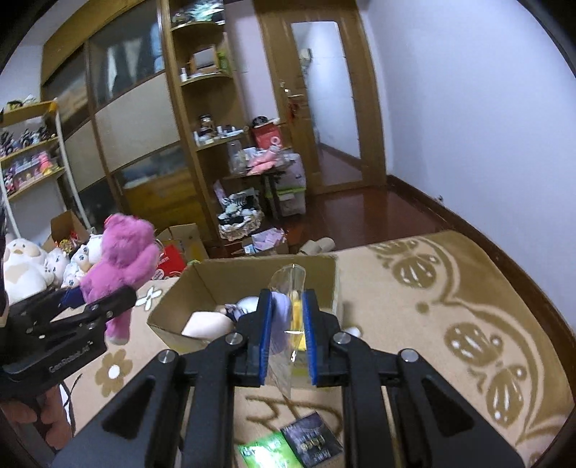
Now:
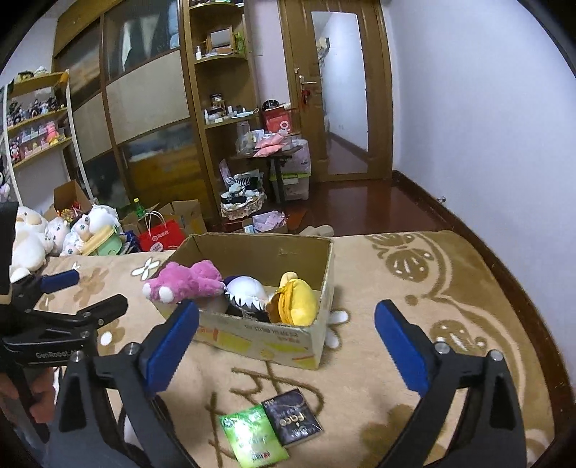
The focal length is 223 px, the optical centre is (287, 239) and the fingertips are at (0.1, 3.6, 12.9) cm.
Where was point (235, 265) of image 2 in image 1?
[240, 291]
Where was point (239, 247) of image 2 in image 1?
[242, 272]
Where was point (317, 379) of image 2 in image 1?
[334, 399]
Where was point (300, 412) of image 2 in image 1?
[320, 434]
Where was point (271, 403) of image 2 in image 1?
[290, 428]
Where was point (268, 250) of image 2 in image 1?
[273, 273]
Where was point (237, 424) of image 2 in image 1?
[257, 453]
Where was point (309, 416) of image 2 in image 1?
[330, 438]
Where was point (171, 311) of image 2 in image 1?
[178, 342]
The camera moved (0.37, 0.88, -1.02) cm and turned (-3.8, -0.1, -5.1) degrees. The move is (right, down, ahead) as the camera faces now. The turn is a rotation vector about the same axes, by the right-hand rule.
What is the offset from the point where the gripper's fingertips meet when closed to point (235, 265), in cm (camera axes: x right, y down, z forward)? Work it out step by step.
Match in image 1: (240, 291)
Lens distortion: small
Without the rotation = (240, 291) rotated by (3.8, 0.1, 5.1) degrees = (237, 271)
Shift in y = 271 - 265 = 6 px, too small to triangulate
Depth ~ 38.3 cm
Right of the camera ~ -9.0 cm
Down from the camera ~ 4.7 cm
Offset = (right, down, depth) - fingertips = (-9.0, 4.7, 38.3) - (0.1, 3.6, 12.9) = (-9.1, 1.1, 25.4) cm
Would the fingertips close on that exact spot? no
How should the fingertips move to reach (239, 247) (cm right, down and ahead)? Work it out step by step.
Match in image 1: (242, 272)
Lens distortion: small
Without the rotation = (242, 272) rotated by (3.8, 0.1, 5.1) degrees = (241, 253)
Shift in y = 253 - 247 = 6 px, too small to triangulate
Depth ~ 35.5 cm
Right of the camera ~ -7.8 cm
Down from the camera ~ 1.3 cm
Offset = (right, down, depth) - fingertips = (-7.8, 1.3, 35.5) - (0.1, 3.6, 12.9) = (-7.9, -2.3, 22.6) cm
Would the fingertips close on that exact spot? no
